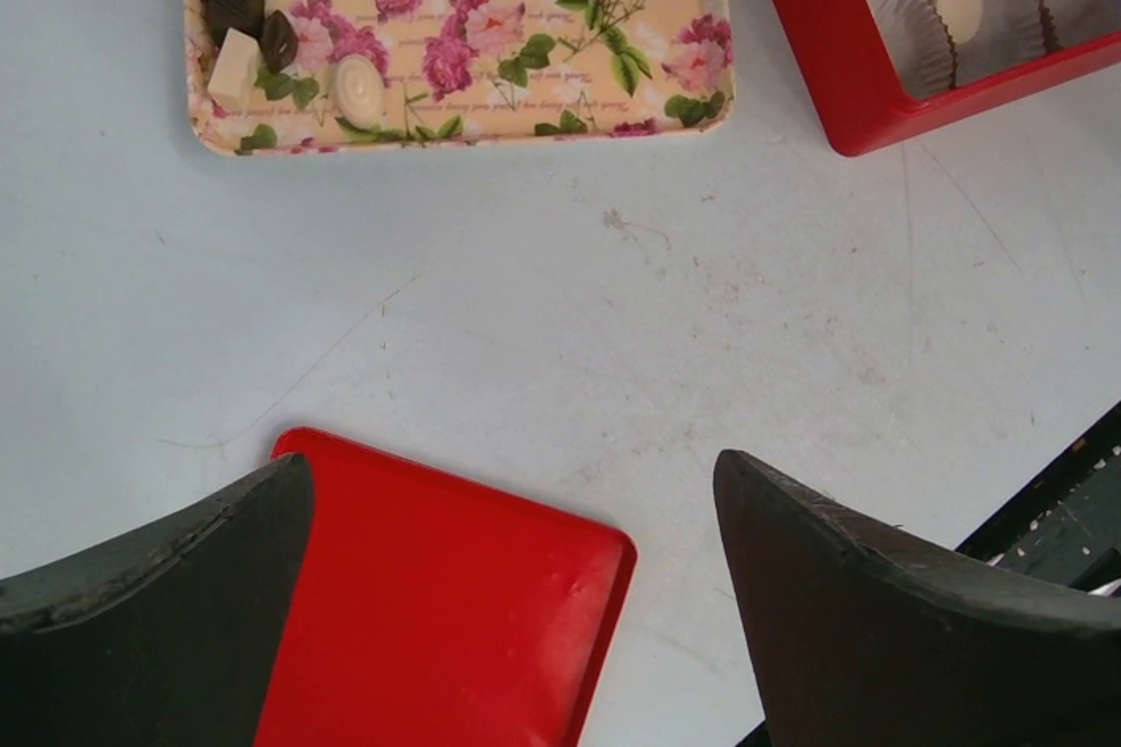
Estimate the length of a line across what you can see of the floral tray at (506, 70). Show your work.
Physical size ~ 29.7 cm
Edge pixels: (187, 77), (731, 77)
Size in the image = 731 - 187 = 544 px
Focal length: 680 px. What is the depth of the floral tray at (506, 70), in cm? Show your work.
Distance = focal length * physical size / size in the image = 680 * 29.7 / 544 = 37.1 cm
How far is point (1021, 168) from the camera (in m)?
0.400
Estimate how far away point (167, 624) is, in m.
0.086
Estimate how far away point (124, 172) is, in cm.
37.1
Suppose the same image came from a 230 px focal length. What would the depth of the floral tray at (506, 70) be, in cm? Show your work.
Distance = focal length * physical size / size in the image = 230 * 29.7 / 544 = 12.6 cm
